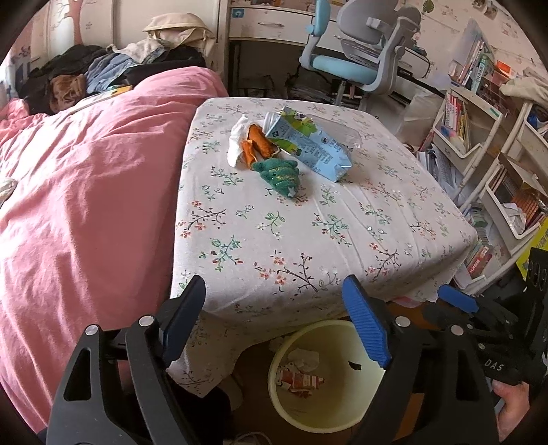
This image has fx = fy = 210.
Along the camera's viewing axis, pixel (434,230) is 10 in out.
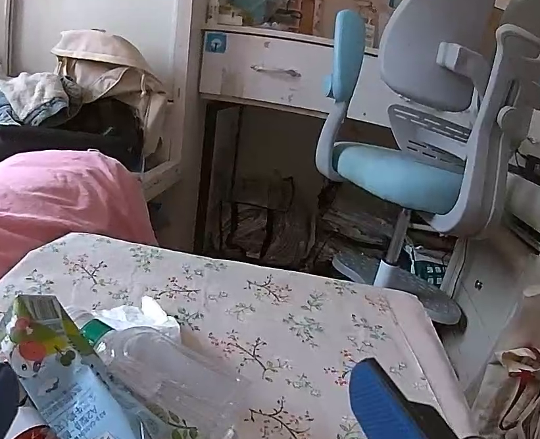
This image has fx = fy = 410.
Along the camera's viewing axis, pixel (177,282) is 18 in out.
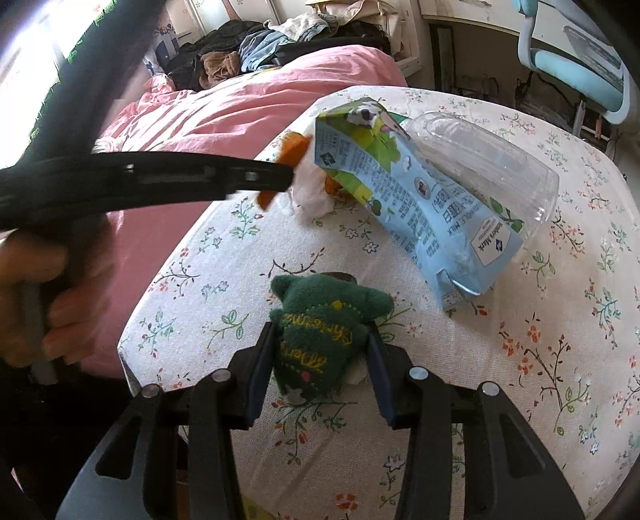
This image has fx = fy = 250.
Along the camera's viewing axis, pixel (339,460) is 4 in out.
